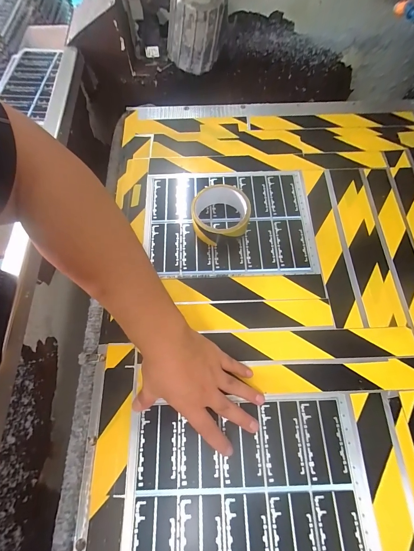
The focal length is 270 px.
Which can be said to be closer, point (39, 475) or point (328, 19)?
point (39, 475)

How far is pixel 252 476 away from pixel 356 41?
0.913m

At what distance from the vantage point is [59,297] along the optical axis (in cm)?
46.9

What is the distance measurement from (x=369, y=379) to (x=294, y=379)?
9.9 cm

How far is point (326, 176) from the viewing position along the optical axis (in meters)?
0.484

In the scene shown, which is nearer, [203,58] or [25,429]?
[25,429]

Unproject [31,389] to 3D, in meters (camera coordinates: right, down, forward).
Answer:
(-0.254, 0.166, 0.390)

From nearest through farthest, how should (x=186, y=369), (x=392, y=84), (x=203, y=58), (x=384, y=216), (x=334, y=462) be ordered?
1. (x=186, y=369)
2. (x=334, y=462)
3. (x=384, y=216)
4. (x=203, y=58)
5. (x=392, y=84)

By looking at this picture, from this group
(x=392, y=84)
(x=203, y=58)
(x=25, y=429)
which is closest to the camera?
(x=25, y=429)

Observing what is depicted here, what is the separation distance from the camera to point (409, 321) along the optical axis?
386 mm

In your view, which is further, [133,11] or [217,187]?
[133,11]

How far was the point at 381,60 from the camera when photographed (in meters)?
0.679

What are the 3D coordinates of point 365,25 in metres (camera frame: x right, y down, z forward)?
(0.363, -0.576, 0.617)

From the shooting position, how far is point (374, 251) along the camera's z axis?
42.7 centimetres

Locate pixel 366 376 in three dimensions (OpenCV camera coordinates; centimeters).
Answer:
(21.4, 13.6, 35.9)

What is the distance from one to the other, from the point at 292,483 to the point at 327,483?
0.041 meters

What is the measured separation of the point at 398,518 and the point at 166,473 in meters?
0.267

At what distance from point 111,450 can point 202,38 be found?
0.721 meters

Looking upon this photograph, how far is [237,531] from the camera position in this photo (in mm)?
296

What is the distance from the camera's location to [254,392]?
1.121 feet

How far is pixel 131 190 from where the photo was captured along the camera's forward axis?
475 mm

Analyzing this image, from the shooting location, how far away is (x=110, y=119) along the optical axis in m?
0.638

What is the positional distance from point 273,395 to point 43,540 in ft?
1.384
